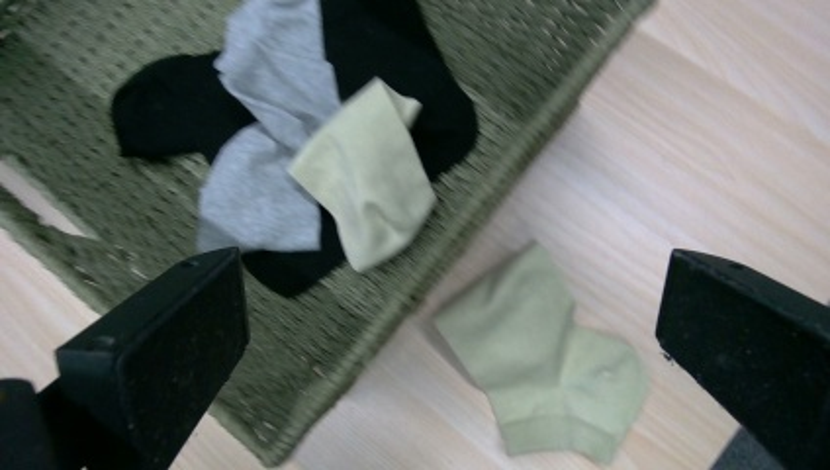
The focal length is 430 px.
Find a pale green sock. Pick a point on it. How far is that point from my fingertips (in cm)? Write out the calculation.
Where the fingertips would meet: at (447, 259), depth ~ 11.2 cm
Pale green sock: at (560, 376), depth ~ 26.4 cm
Forward = object depth - fingertip depth = 26.4 - 11.2 = 15.2 cm
Right of the fingertips ~ 8.2 cm
Down from the fingertips ~ 8.2 cm
Total distance = sqrt(forward**2 + right**2 + down**2) = sqrt(15.2**2 + 8.2**2 + 8.2**2) = 19.1 cm
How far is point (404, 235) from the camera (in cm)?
25.9
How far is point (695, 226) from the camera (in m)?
0.27
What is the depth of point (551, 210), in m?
0.28
